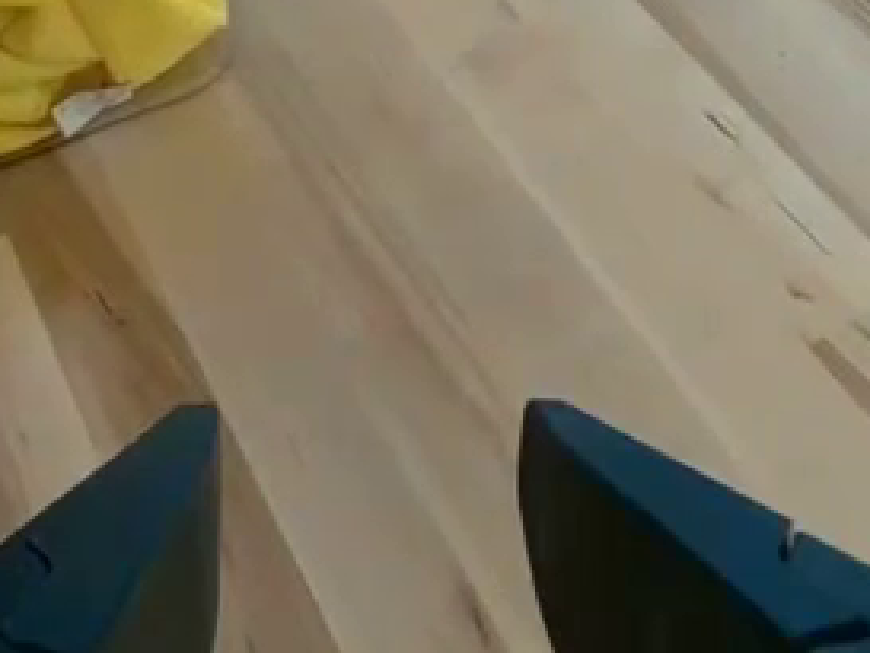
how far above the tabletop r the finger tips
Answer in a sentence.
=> The tips are 21.5 centimetres up.
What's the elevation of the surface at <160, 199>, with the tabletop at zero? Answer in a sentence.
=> It's 0.0 centimetres up.
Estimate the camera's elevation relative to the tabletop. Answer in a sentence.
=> The camera is at 31.9 centimetres.
